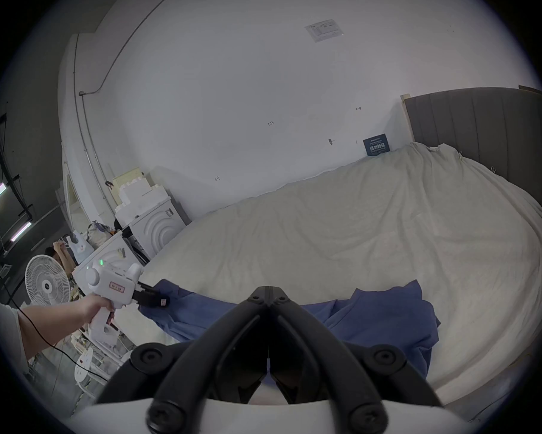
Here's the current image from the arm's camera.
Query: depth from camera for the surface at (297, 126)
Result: Approx. 104.8 centimeters.
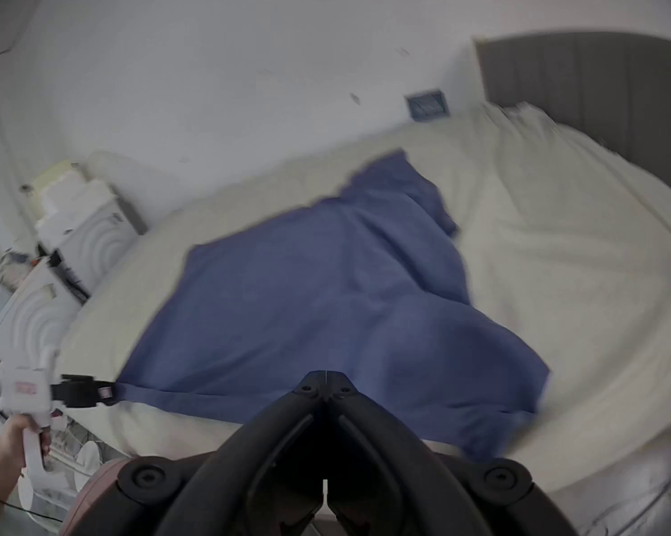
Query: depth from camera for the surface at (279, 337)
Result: Approx. 31.2 centimeters.
